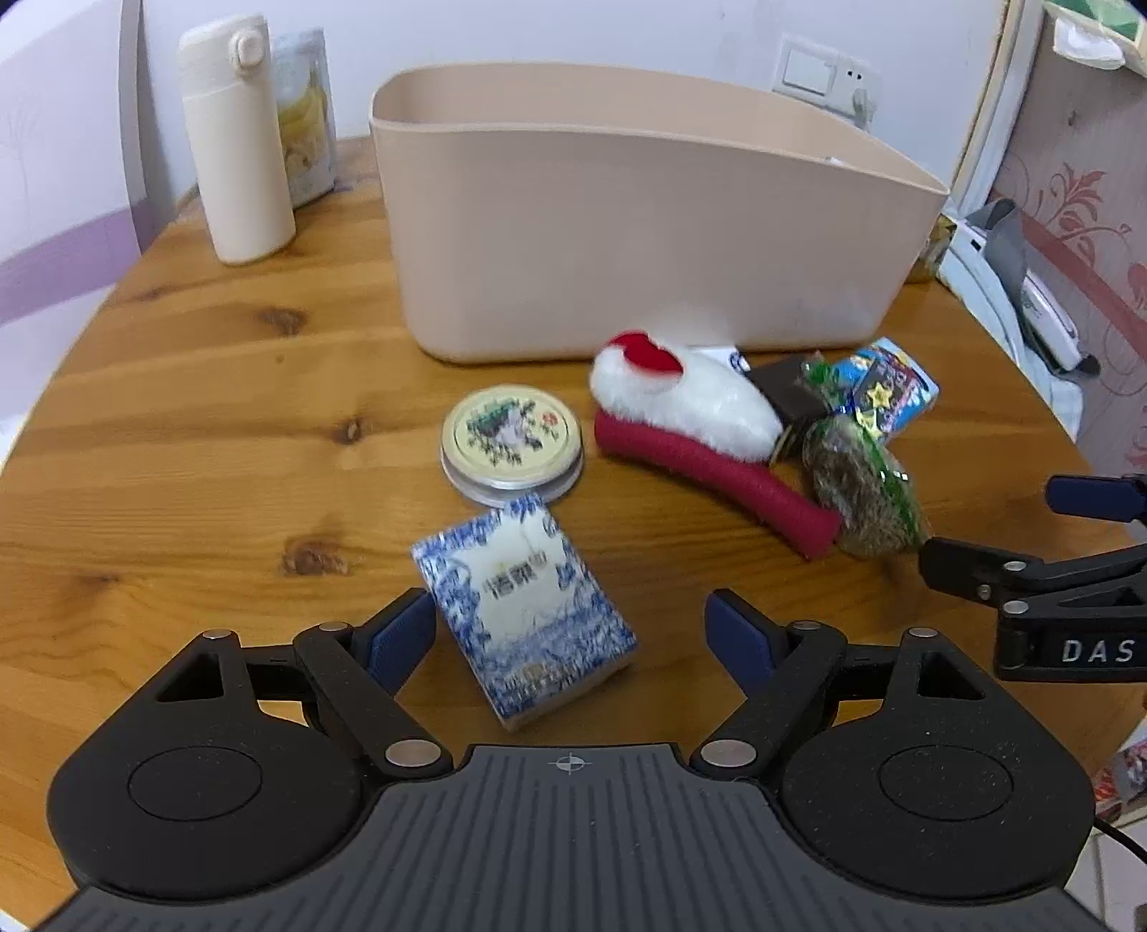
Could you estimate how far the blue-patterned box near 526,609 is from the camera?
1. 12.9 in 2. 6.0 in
2.
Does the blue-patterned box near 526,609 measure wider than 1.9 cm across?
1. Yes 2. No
1.
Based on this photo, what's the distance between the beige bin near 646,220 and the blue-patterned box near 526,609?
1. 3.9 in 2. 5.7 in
2.
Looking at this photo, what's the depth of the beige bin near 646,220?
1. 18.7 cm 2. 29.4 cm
1.
